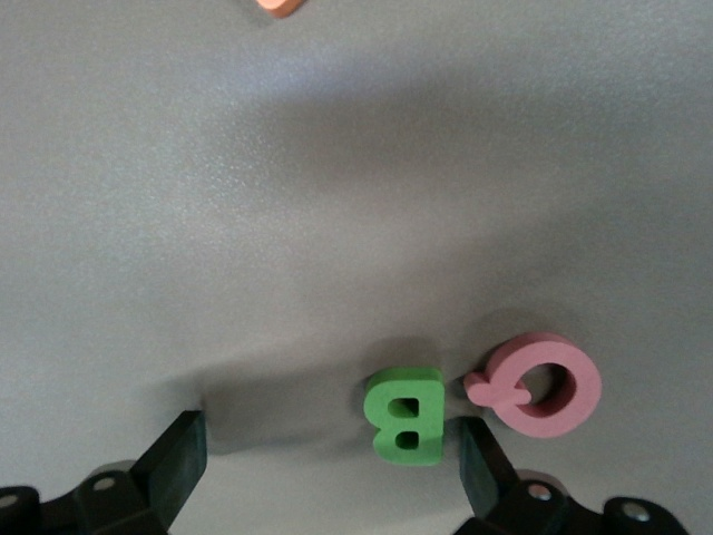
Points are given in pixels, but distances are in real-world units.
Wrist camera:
the spot at (7, 236)–the spot at (499, 412) distance - 16.1cm
the spot at (118, 204) / the spot at (538, 151) distance - 12.2cm
est. distance the spot at (645, 153) to the spot at (622, 25) - 3.3cm
the spot at (118, 204) camera depth - 12.8cm
